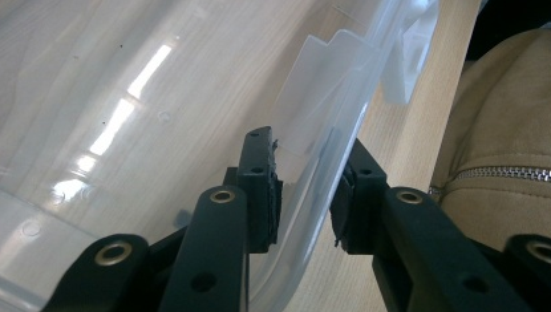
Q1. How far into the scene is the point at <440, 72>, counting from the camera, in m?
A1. Roughly 0.225 meters

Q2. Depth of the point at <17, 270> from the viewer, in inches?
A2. Roughly 5.2 inches

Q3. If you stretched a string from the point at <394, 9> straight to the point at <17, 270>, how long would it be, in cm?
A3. Roughly 19.3 centimeters

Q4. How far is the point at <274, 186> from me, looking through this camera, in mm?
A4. Roughly 88 millimeters

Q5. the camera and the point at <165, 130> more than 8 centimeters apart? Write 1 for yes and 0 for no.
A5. 1

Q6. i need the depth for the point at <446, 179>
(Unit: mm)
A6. Roughly 192 millimeters

